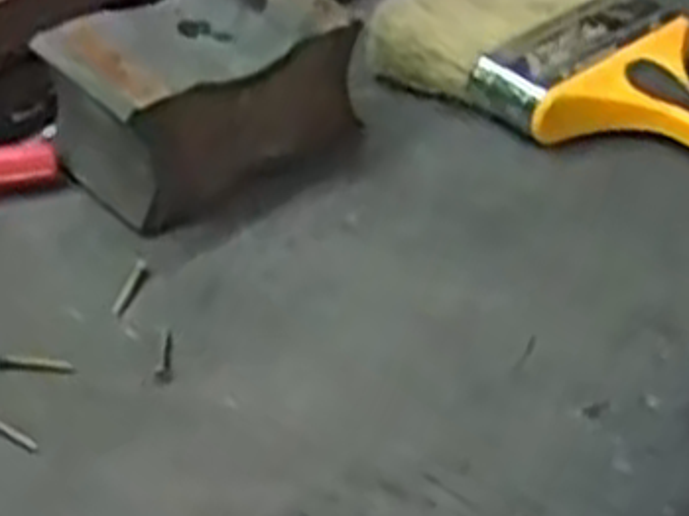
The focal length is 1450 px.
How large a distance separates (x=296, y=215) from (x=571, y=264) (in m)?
0.11

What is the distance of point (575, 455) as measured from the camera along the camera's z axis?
451 millimetres

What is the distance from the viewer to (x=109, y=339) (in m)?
0.49

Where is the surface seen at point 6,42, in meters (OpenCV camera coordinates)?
(-0.141, -0.090, 0.615)

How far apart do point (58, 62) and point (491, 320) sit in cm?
18.2

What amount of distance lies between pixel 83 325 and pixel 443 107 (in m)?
0.18

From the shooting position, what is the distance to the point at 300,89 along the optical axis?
549 millimetres

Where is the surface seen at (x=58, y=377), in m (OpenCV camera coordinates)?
(-0.092, 0.038, 0.474)

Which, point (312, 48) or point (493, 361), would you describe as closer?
point (493, 361)

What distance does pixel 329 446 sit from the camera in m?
0.45

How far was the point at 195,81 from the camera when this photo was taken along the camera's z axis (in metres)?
0.52

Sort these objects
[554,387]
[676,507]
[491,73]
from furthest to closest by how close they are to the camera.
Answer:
[491,73] → [554,387] → [676,507]

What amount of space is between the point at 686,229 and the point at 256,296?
0.16 m

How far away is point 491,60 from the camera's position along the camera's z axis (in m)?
0.58

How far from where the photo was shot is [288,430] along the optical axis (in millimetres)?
456

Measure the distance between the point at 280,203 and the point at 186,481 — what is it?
5.66 inches

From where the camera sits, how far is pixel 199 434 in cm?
45.4

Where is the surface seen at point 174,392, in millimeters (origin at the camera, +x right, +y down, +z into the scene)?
(-55, 43, 469)

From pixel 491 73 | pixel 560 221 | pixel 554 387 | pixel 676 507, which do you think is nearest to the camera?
pixel 676 507

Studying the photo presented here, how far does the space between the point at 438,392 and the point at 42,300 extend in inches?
5.63

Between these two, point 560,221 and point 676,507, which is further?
point 560,221

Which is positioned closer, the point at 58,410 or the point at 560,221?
the point at 58,410

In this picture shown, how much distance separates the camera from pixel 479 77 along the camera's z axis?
587 mm
